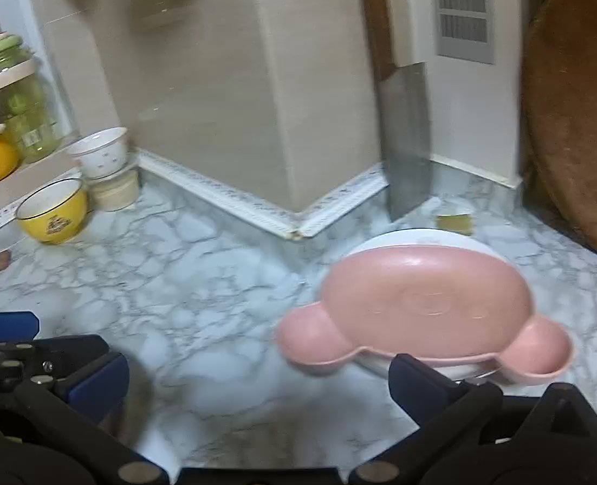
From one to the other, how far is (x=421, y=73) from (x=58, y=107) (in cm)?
68.3

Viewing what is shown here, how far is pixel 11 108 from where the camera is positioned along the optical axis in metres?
0.571

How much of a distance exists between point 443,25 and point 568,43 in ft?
0.531

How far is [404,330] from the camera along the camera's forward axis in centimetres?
34.7

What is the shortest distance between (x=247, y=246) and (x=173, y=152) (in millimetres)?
200

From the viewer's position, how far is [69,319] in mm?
447

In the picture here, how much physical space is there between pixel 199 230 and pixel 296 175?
221mm

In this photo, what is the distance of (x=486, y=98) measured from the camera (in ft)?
1.450

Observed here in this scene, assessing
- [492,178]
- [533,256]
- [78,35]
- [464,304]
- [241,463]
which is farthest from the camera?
[78,35]

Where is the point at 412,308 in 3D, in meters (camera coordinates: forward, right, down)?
(0.370, 0.108, 0.061)

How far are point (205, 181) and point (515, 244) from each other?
42.6 centimetres

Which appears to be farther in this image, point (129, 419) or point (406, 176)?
point (406, 176)

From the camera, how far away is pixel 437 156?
0.539 m

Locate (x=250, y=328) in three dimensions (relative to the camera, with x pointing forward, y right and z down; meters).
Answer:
(0.407, -0.049, 0.087)

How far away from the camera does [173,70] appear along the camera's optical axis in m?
0.460

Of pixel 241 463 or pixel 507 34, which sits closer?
pixel 241 463

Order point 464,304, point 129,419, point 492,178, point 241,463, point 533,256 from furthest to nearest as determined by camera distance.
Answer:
point 492,178 > point 533,256 > point 464,304 > point 129,419 > point 241,463

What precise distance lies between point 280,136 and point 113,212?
42.2 cm

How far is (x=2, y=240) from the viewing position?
1.986 ft

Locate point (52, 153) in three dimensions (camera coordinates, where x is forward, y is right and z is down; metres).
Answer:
(0.651, -0.457, -0.176)

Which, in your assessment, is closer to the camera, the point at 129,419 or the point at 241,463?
the point at 241,463

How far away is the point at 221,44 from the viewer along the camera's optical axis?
367 mm

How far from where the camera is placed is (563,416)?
2.89 inches
